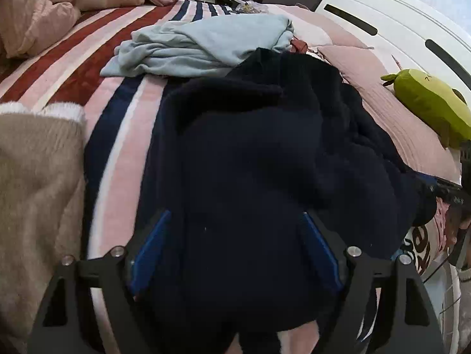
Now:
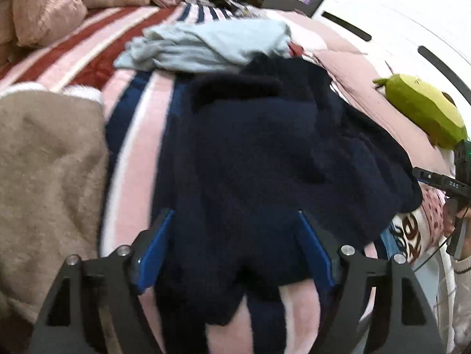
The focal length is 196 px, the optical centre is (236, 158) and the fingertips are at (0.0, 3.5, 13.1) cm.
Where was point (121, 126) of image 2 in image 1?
[103, 145]
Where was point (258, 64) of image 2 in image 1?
[259, 63]
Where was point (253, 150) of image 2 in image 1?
[248, 169]
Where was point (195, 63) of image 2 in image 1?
[186, 66]
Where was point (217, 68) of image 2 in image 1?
[211, 70]
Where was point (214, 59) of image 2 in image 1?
[207, 60]
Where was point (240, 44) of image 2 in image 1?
[235, 43]
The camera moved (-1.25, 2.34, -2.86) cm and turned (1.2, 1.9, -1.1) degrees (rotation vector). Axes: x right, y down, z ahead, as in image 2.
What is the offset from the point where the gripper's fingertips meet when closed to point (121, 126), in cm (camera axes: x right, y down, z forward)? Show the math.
In image 1: (103, 145)
Lens distortion: too large to triangulate
Depth ~ 19.2 cm
Right of the camera ~ -12.9 cm
Down from the camera ~ -3.7 cm
From the fingertips = (right, down, depth) - fingertips = (-12.9, -3.7, 19.2) - (0.0, 3.5, 13.1) = (-12.9, -7.2, 6.1) cm
Between the fingers? no
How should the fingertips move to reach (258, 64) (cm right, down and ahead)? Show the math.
In image 1: (259, 63)
Lens distortion: small
Corrected for the turn = (259, 63) rotated by (-1.2, -1.9, 1.1) degrees = (254, 69)
Disparity in y = 69 - 64 = 5 px, too small to triangulate
Depth ~ 23.4 cm
Right of the camera ~ 3.0 cm
Down from the camera ~ -12.4 cm
From the fingertips = (right, down, depth) - fingertips = (3.0, -12.4, 23.4) - (0.0, 3.5, 13.1) = (3.0, -15.9, 10.3) cm
Between the fingers? no
